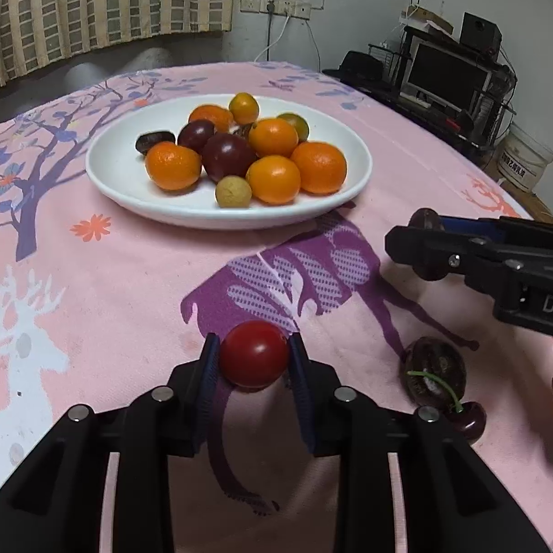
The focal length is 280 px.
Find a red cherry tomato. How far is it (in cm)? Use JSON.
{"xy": [252, 354], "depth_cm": 10.9}
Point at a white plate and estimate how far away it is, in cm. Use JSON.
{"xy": [116, 167], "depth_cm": 21.7}
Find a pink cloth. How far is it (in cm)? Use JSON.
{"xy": [91, 296], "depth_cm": 14.8}
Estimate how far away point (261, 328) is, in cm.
11.5
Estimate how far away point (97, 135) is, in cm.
29.0
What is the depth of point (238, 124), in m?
0.298
